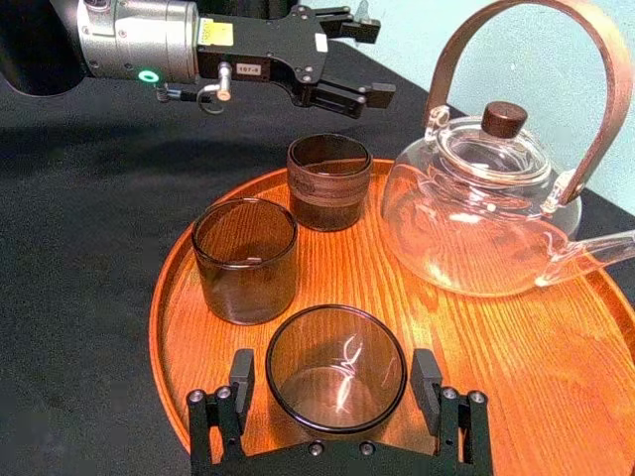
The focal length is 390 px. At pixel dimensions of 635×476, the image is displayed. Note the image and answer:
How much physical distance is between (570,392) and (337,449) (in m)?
0.19

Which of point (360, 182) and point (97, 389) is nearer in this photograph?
point (97, 389)

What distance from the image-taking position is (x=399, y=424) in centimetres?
22.1

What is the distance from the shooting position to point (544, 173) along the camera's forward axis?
0.25m

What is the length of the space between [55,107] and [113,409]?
1.479 feet

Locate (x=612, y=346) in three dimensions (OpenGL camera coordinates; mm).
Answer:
(201, -70, -266)

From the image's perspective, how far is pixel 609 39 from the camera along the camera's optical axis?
194 mm

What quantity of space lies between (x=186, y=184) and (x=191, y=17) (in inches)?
6.23

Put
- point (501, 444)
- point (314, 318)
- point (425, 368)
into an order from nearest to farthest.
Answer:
point (425, 368), point (314, 318), point (501, 444)

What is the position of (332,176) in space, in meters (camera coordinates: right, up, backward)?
(0.010, 0.053, -0.304)

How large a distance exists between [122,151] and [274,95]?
0.23 metres

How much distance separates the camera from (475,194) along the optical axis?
10.17 inches

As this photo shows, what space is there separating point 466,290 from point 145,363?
22.3 centimetres

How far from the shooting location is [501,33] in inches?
18.81

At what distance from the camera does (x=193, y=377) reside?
0.768 ft

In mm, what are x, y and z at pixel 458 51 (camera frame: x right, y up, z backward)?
(98, 137, -274)

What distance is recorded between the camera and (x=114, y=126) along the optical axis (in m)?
0.47

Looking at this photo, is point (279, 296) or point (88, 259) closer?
point (279, 296)

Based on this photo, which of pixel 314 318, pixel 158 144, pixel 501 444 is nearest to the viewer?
pixel 314 318

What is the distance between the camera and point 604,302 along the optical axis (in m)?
0.29

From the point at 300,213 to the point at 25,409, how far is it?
0.23 metres

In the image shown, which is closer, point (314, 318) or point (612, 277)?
point (314, 318)

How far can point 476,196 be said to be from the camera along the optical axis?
258mm
